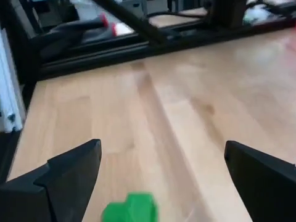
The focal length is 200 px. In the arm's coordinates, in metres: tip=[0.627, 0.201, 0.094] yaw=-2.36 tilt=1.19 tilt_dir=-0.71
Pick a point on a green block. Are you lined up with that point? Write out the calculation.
Green block: pixel (130, 209)
Going straight down, the gripper lands at: (177, 211)
Error right in the picture ~ -0.032 m
Error up in the picture ~ -0.010 m
Picture right, in the arm's axes = (cos(yaw), sin(yaw)) = (cos(-2.36), sin(-2.36)) = (-0.710, -0.704)
Picture up, in the arm's axes = (-sin(yaw), cos(yaw)) = (0.704, -0.710)
Move = error right * picture right + error up * picture up = -0.032 * (-0.710, -0.704) + (-0.010) * (0.704, -0.710) = (0.016, 0.030) m
New position = tip + move = (0.627, 0.201) + (0.016, 0.030) = (0.643, 0.231) m
Distance to move = sqrt(0.016**2 + 0.030**2) = 0.034 m
Lined up (within 0.02 m)? 0.034 >= 0.02, so no
